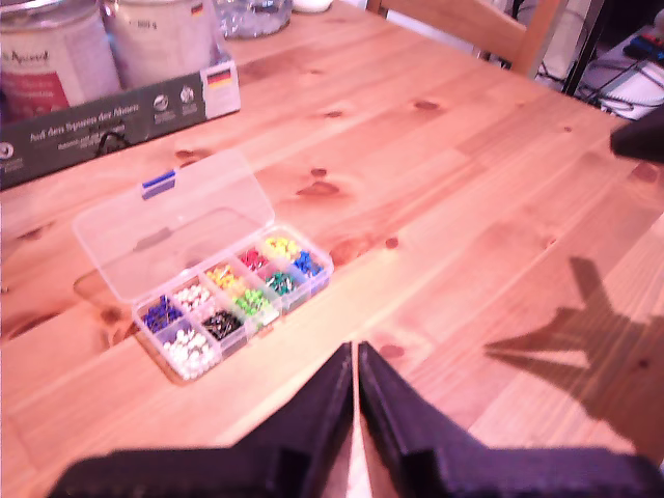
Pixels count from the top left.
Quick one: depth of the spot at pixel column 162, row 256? 352 millimetres
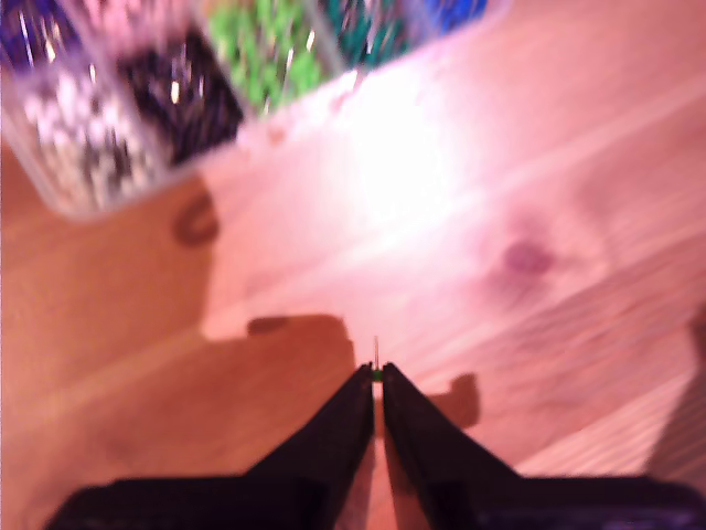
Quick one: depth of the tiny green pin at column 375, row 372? 130 millimetres
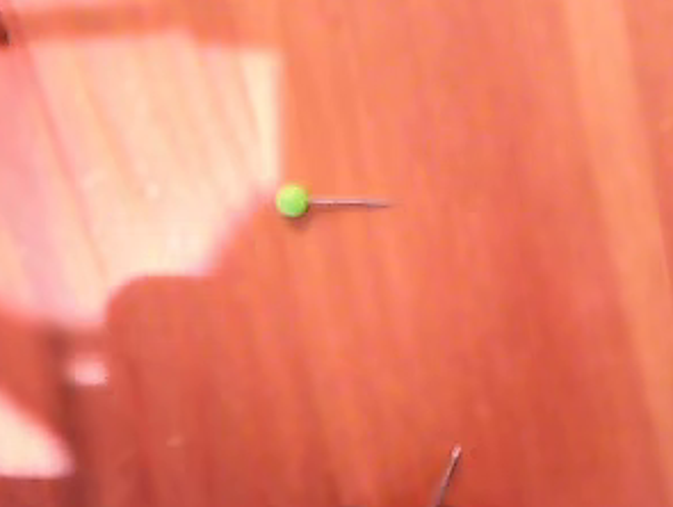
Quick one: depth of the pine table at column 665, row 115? 125 millimetres
